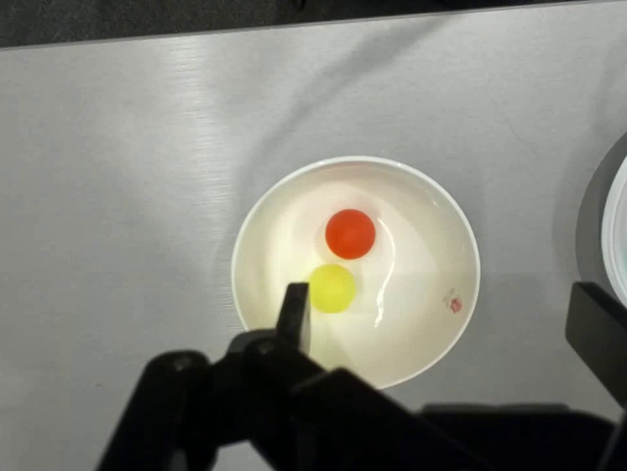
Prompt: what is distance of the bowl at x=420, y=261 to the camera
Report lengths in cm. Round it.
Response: About 39 centimeters.

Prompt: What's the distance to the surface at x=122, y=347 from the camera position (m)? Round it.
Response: The depth is 0.44 meters.

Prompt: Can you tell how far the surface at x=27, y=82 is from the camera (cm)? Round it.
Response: About 39 centimeters from the camera.

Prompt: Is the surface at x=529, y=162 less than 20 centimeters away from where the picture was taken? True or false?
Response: false

